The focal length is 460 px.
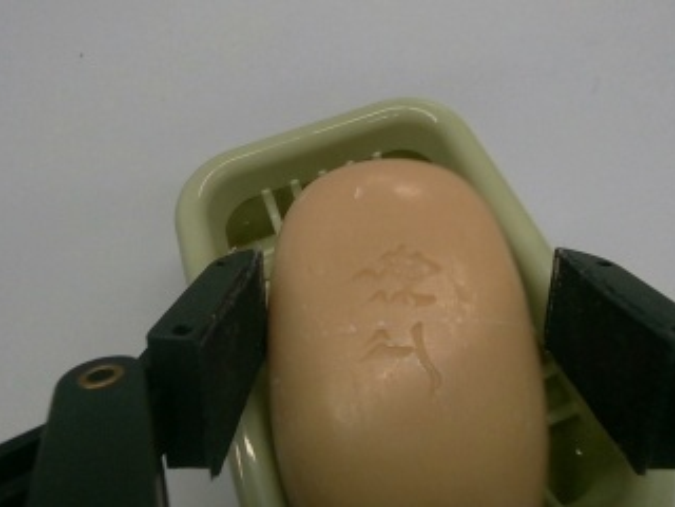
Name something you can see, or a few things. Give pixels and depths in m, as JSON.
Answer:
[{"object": "pale green soap dish", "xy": [355, 132], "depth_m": 0.133}]

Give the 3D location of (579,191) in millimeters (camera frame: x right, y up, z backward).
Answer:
(82, 21, -152)

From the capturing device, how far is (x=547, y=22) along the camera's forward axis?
0.191 metres

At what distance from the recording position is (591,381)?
3.04 inches

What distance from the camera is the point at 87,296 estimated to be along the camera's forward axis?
149mm

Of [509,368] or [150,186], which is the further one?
[150,186]

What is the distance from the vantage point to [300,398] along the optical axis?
0.250 ft

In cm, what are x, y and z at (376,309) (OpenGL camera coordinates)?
(0.7, -1.0, -7.8)

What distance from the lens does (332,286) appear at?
8.2cm

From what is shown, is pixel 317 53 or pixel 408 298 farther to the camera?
pixel 317 53

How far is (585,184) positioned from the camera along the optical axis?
153 mm

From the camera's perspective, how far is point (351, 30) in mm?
197

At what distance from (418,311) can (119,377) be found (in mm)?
46

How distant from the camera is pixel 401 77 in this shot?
0.598 feet

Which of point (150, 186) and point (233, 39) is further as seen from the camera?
point (233, 39)

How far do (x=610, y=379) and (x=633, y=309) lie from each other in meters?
0.012

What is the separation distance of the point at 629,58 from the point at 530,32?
0.133 ft
